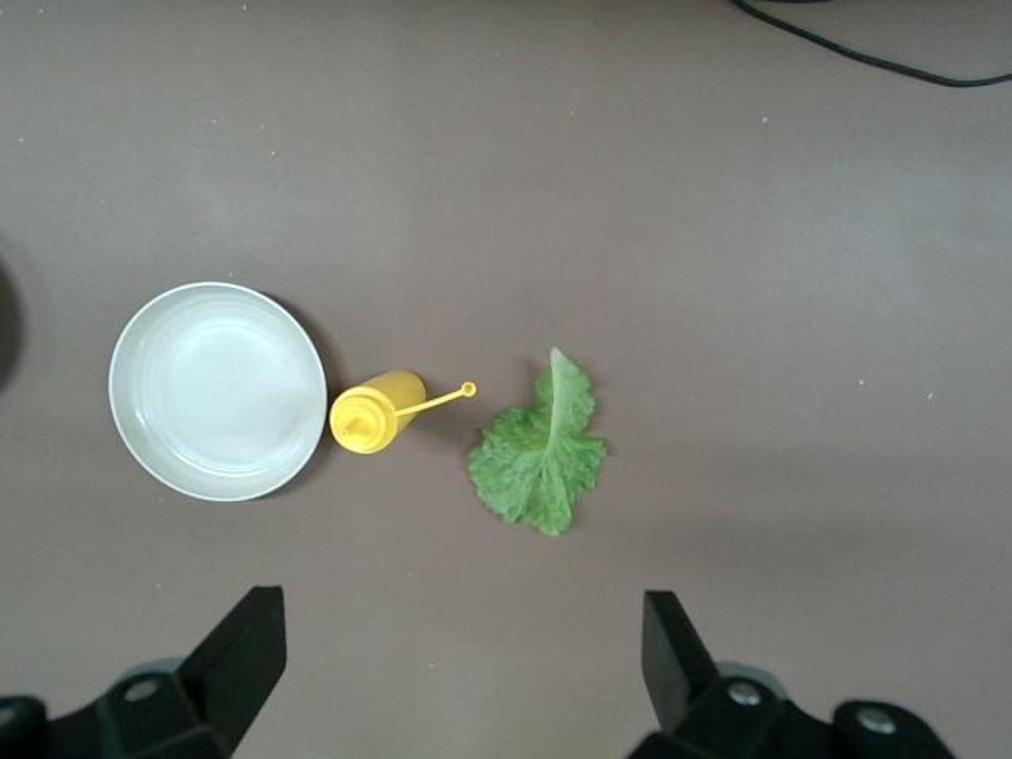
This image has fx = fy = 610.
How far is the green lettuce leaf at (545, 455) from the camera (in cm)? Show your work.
Actual size ≈ 13.7 cm
Endpoints: (497, 513), (594, 398)
Apparent size = √((594 - 497)² + (513 - 398)²) = 150 px
Depth = focal length · actual size / apparent size = 610 · 13.7 / 150 = 55.7 cm
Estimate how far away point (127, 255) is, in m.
0.558
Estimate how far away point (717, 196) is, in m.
0.535
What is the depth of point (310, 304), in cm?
55.8
